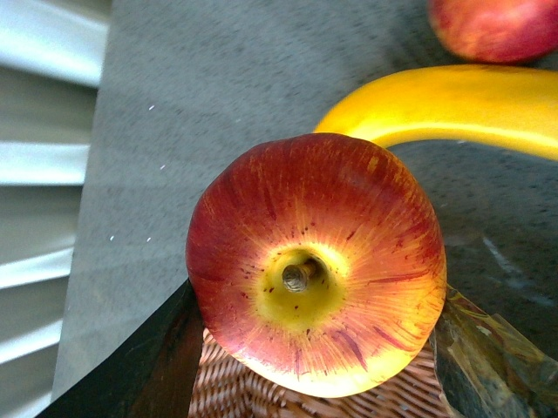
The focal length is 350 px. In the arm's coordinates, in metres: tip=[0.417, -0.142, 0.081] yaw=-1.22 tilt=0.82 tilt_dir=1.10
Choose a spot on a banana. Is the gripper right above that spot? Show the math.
Banana: pixel (502, 106)
Where the gripper would land: (308, 287)
Error right in the picture ≈ 0.044 m
Error up in the picture ≈ 0.076 m
Picture right, in the arm's axes = (cos(yaw), sin(yaw)) = (cos(-1.22), sin(-1.22)) = (0.344, -0.939)
Picture up, in the arm's axes = (-sin(yaw), cos(yaw)) = (0.939, 0.344)
Move = error right · picture right + error up · picture up = 0.044 · (0.344, -0.939) + 0.076 · (0.939, 0.344) = (0.086, -0.015) m
Target = tip + move = (0.417, -0.142) + (0.086, -0.015) = (0.503, -0.157) m
Length of the move = √(0.086² + (-0.015)²) = 0.087 m
Lined up (within 0.02 m)? 0.087 ≥ 0.02, so no
